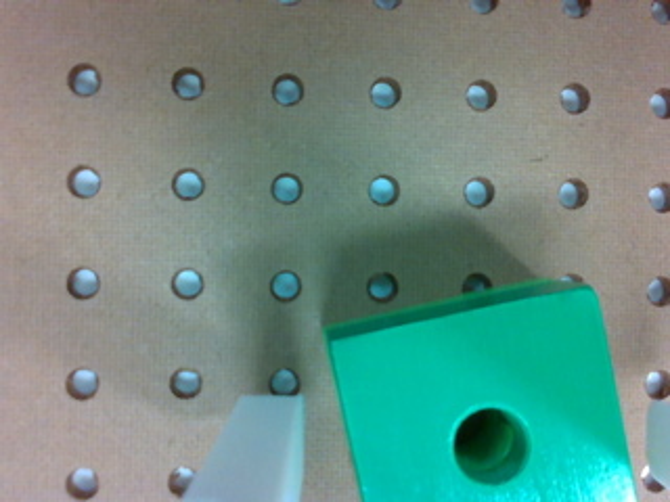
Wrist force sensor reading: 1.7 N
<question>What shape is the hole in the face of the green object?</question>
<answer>Round.</answer>
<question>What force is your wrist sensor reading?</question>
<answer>My wrist force sensor reads 1.7 N.</answer>
<question>Which is at a greater distance from the camera, point (616, 415) or point (170, 444)?</question>
<answer>I'd go with point (170, 444).</answer>
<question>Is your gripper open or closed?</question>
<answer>It is open.</answer>
<question>For my depth test, please say which of the pegboard worktop at pixel (315, 126) and the green block at pixel (482, 398) is the farther object.</question>
<answer>The pegboard worktop sits farther back.</answer>
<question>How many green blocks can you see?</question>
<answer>There is one green block.</answer>
<question>Camera-to-point (158, 103) range? In centimeters, please.</question>
<answer>16.3 centimetres or so.</answer>
<question>depth from camera for point (541, 312)
In centimeters, please.</question>
<answer>Its depth is about 14.0 centimetres.</answer>
